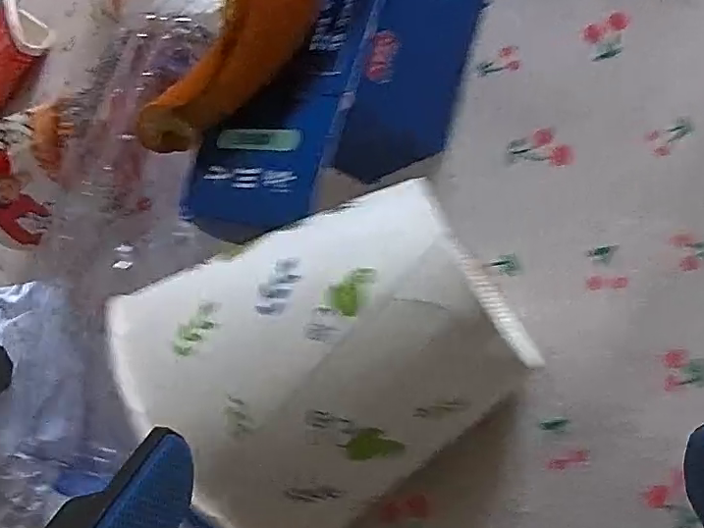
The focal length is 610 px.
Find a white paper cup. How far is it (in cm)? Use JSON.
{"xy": [312, 360], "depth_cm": 11.6}
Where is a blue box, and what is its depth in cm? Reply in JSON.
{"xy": [362, 27], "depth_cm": 15.7}
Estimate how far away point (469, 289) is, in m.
0.115
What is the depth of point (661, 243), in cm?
14.7
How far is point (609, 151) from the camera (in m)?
0.159
